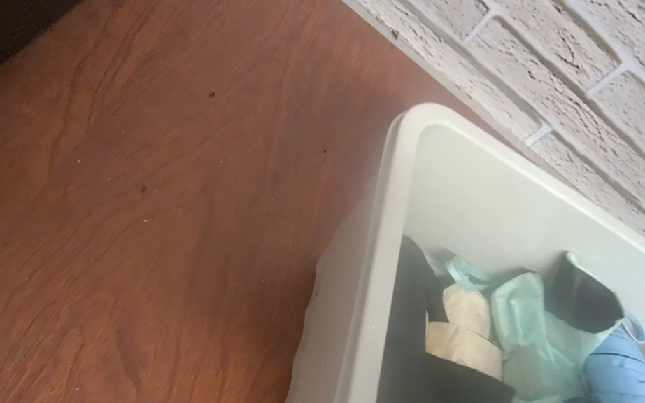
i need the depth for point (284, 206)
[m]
About 0.359 m
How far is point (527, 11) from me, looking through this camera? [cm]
About 47.4 cm
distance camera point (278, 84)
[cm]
About 40.6 cm
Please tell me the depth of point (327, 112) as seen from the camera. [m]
About 0.418 m
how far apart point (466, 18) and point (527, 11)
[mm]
About 59 mm
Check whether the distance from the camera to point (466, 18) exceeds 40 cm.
Yes
